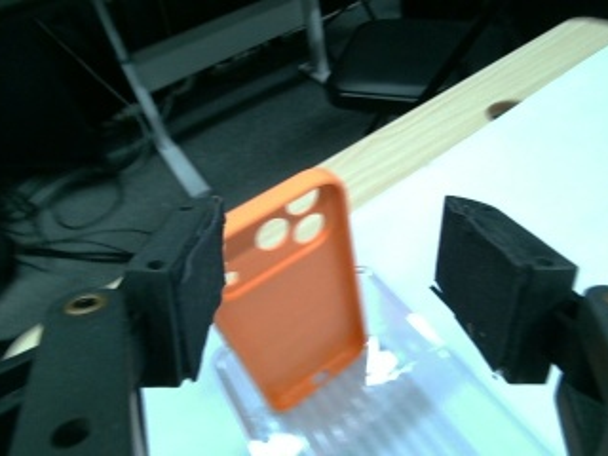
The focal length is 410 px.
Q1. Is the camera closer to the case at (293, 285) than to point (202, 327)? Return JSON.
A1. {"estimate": false}

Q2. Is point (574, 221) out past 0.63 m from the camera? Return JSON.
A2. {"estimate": false}

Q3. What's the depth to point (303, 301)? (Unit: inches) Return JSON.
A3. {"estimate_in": 8.5}

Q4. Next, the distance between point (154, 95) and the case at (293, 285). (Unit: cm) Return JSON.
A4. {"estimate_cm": 162.8}

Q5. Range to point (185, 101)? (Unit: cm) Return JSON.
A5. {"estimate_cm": 186.8}

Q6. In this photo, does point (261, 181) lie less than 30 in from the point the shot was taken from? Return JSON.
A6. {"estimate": false}

